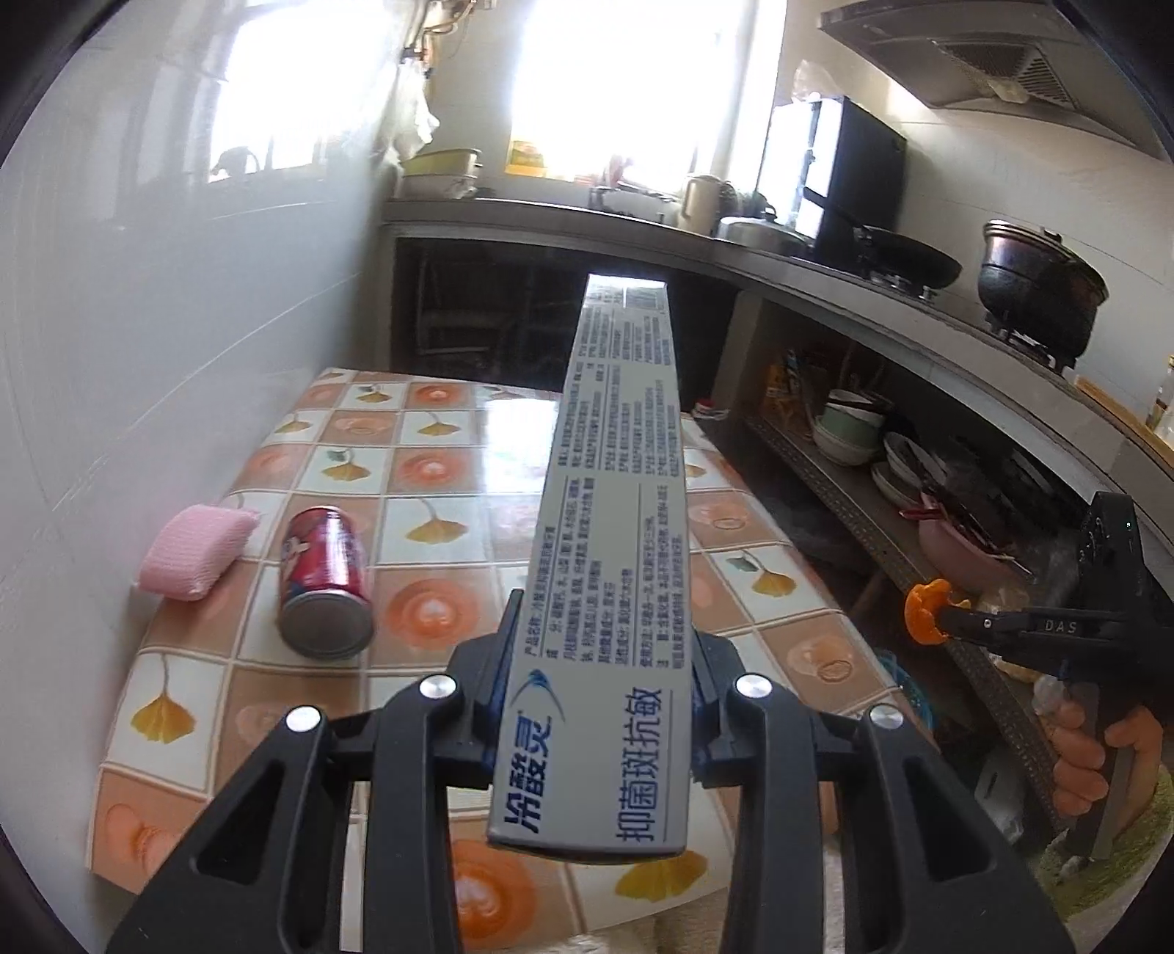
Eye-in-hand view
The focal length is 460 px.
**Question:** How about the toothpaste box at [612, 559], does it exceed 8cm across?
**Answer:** No.

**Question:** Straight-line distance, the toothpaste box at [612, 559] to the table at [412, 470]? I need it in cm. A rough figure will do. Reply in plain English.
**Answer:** distance from the toothpaste box at [612, 559] to the table at [412, 470] is roughly 41cm

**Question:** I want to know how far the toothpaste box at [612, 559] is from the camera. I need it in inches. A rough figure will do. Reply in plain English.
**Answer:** The depth of the toothpaste box at [612, 559] is 4in.

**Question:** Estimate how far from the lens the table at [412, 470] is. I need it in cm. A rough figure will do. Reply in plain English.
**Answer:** Seen from the camera, the table at [412, 470] lies at a depth of 46cm.

